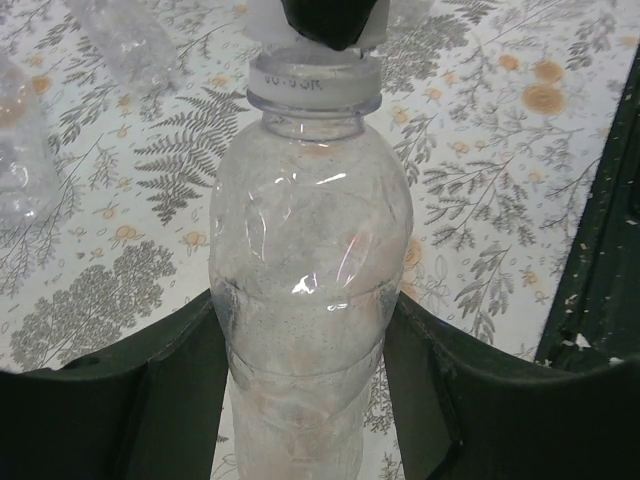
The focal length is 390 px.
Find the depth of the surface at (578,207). Approximately 324mm
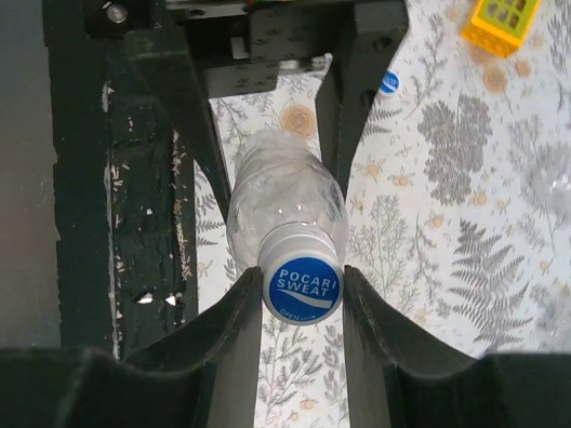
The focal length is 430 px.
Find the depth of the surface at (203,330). Approximately 89mm
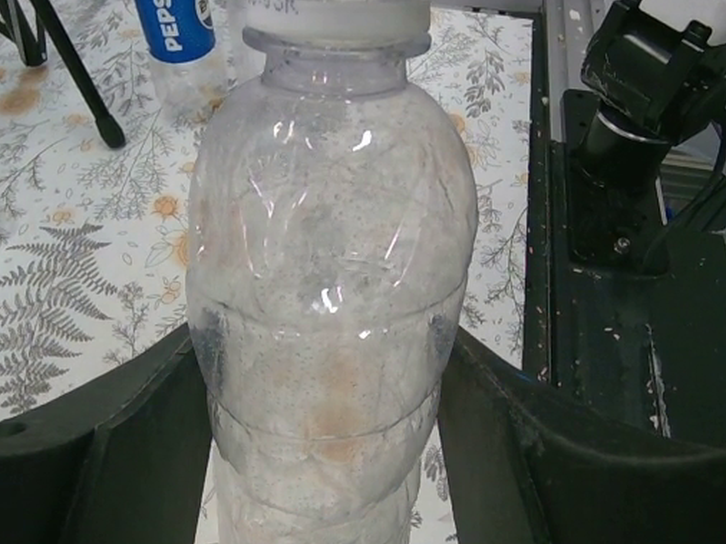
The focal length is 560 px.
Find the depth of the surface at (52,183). Approximately 447mm
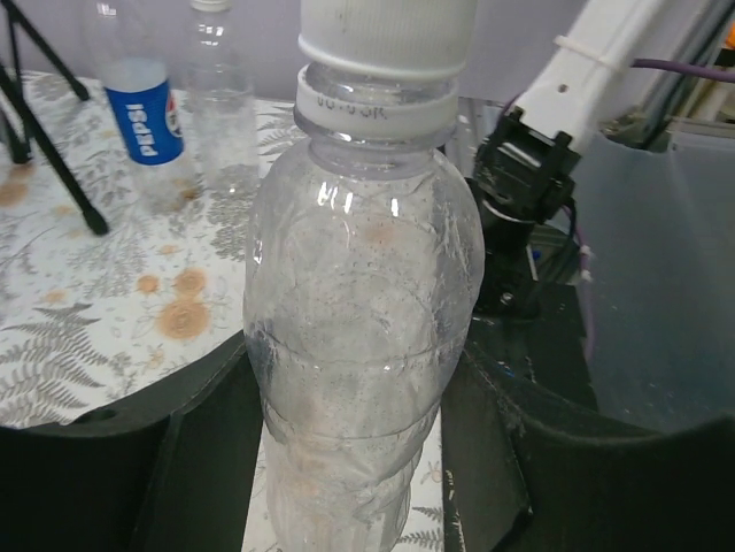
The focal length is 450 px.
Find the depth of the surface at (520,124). Approximately 376mm
